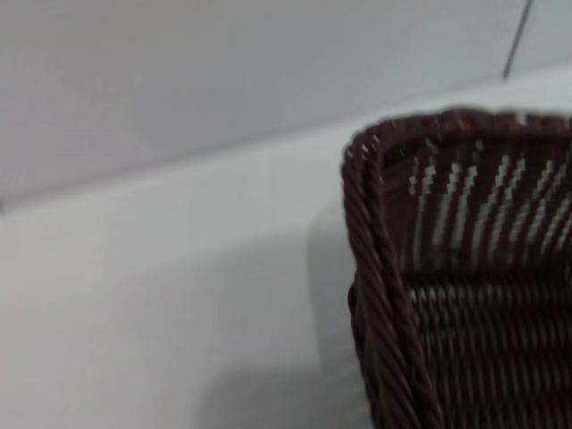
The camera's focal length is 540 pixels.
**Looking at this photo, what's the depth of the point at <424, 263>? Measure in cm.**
around 37.3 cm

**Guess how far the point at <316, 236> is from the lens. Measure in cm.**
around 39.6 cm

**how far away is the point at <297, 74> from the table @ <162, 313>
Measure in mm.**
around 200 mm

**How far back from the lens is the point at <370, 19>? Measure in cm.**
around 39.8 cm

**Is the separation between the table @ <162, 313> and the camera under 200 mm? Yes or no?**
no

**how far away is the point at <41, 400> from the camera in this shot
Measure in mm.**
around 334 mm

